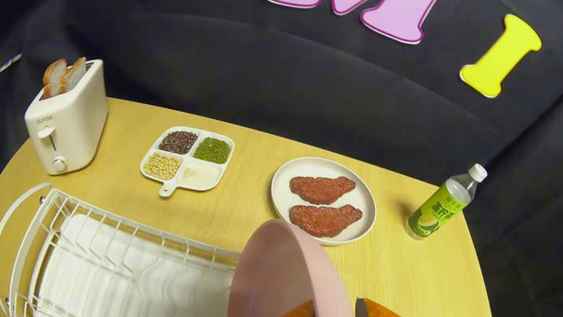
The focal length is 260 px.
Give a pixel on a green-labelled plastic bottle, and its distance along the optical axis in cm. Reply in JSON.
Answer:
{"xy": [444, 203], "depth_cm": 38.2}

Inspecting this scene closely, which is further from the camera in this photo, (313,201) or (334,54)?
(334,54)

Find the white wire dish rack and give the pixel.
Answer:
[89, 277]

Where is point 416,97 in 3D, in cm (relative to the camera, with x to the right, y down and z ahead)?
(32.7, -18.9, 59.1)

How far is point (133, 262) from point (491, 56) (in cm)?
87.4

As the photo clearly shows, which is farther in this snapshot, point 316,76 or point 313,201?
point 316,76

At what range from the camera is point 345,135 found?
69.2 cm

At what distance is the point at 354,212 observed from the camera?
1.456ft

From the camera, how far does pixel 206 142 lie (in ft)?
1.69

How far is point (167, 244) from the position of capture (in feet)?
1.08

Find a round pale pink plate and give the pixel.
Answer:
(282, 285)

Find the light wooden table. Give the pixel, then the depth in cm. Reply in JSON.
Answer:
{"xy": [418, 277], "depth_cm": 37.5}

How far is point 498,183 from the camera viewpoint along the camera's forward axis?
70.2cm

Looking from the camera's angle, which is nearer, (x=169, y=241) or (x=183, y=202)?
(x=169, y=241)

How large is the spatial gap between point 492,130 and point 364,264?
654 mm

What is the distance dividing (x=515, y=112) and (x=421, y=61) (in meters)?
0.39

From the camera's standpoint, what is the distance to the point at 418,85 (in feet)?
1.86

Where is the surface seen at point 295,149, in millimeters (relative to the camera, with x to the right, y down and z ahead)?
(31, -23, 581)

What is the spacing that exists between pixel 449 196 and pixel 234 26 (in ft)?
1.92

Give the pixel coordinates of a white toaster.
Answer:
(67,117)

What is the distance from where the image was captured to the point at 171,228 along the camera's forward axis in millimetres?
361

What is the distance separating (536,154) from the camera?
571mm
